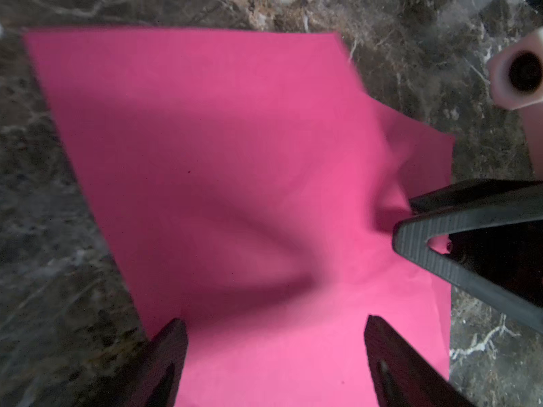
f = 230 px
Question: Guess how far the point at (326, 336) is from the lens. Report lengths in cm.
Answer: 13.0 centimeters.

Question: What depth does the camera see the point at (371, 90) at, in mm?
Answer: 158 millimeters.

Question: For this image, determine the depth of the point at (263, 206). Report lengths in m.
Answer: 0.114 meters.

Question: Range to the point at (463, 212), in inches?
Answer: 4.2 inches.

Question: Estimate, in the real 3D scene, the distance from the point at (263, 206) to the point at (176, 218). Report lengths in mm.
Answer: 40 millimeters.

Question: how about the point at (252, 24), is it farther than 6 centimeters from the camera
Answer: Yes.

